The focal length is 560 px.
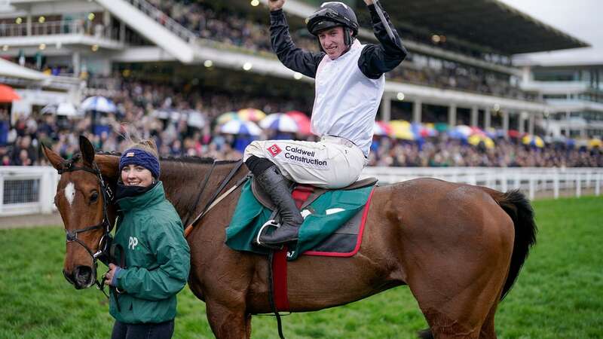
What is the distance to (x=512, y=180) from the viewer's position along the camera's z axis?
19.0 m

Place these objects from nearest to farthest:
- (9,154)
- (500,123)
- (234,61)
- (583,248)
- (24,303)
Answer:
(24,303) → (583,248) → (9,154) → (234,61) → (500,123)

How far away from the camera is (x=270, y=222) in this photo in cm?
323

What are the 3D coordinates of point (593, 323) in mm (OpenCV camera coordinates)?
(2875, 1517, 5484)

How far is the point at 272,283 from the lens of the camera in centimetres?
329

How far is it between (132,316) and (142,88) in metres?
21.4

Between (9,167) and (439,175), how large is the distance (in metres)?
12.0

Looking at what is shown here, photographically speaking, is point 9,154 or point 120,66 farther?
point 120,66

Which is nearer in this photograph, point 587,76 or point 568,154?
point 568,154

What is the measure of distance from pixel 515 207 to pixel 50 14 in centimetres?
2702

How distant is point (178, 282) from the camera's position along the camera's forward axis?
9.70 feet

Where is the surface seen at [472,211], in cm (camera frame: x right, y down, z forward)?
(97, 24, 315)

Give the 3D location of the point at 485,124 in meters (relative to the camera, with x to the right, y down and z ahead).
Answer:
(16.17, -3.95, 49.09)

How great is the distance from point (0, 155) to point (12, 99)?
1.50 metres

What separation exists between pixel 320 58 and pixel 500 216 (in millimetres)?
1540

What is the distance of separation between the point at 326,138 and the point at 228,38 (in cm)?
2450

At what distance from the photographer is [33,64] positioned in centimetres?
2519

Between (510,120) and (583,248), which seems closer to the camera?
(583,248)

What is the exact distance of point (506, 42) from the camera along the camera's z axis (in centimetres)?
5197

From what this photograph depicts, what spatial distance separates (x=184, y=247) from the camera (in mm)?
3016

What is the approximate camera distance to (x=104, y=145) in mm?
13883

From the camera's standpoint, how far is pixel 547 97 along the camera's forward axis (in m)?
78.8

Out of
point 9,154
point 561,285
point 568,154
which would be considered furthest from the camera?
point 568,154
